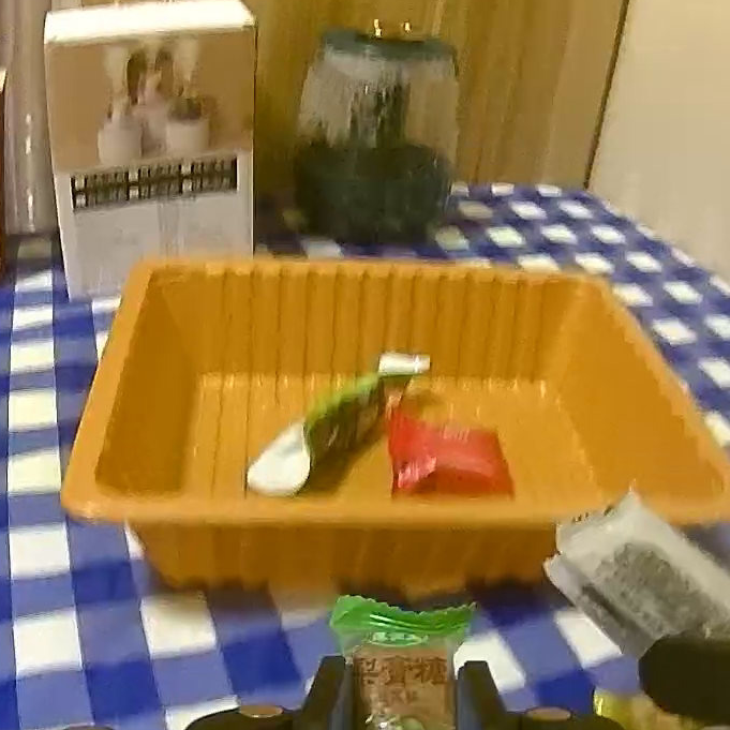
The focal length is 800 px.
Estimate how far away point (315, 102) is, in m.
0.544
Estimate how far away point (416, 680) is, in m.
0.151
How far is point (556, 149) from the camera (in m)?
0.757
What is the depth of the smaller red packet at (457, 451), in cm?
38.6
